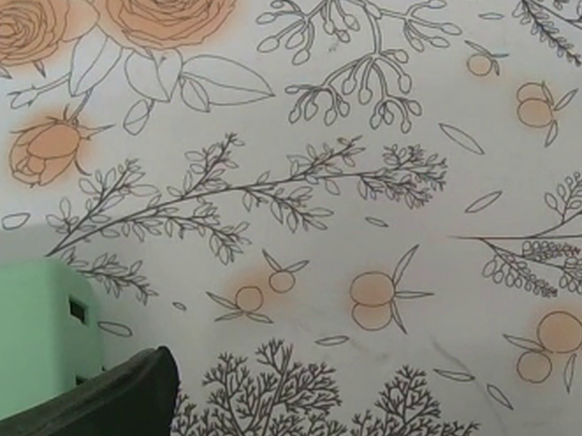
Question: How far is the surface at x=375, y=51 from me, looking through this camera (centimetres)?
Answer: 19.4 centimetres

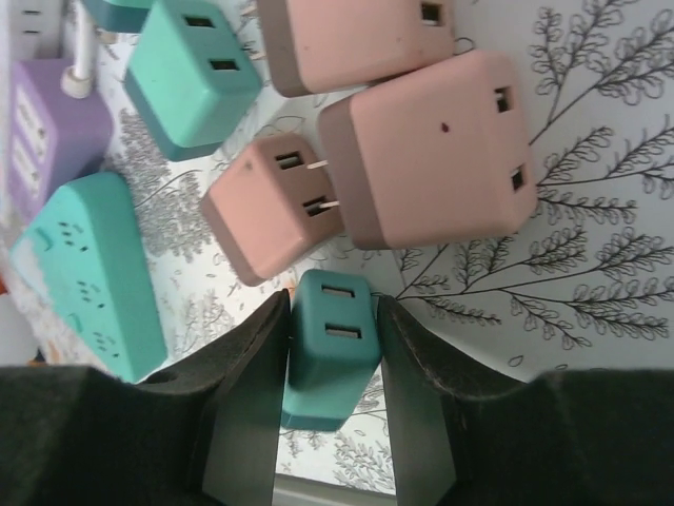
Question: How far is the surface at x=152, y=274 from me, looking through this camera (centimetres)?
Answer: 27.8 centimetres

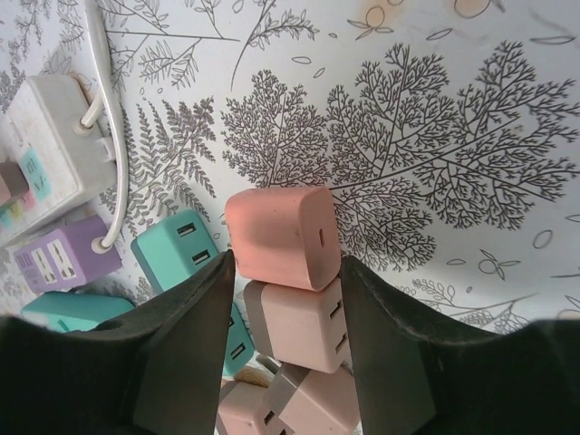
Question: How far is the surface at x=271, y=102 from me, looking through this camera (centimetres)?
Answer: 15.9 centimetres

